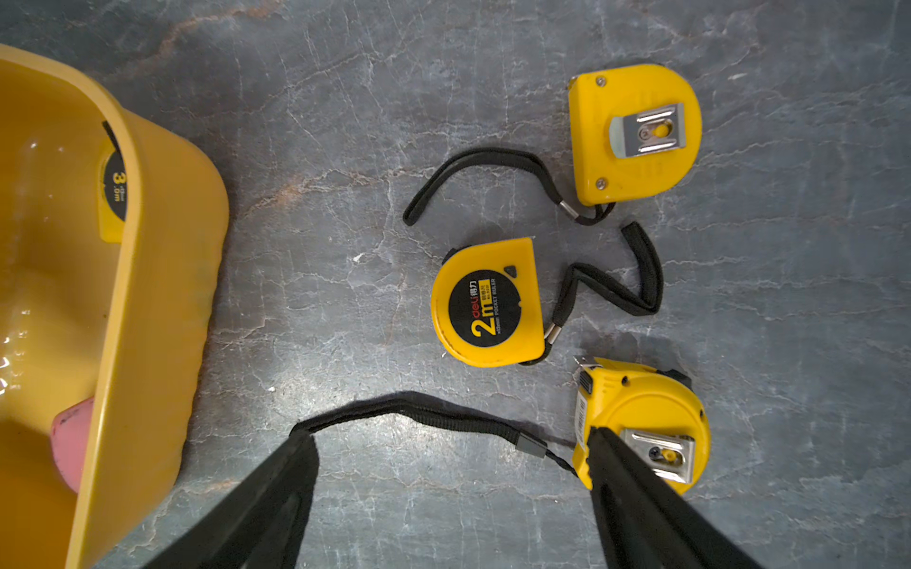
[request] Estimate the distance between the camera and the black strap at [478, 157].
A: 176mm
B: 730mm
C: 87mm
D: 359mm
[reply] A
[request] For the fingers to point straight at the black strap at [478, 157], how much horizontal and vertical travel is needed?
A: 15mm to the right / 64mm down
B: 15mm to the right / 64mm up
[reply] B
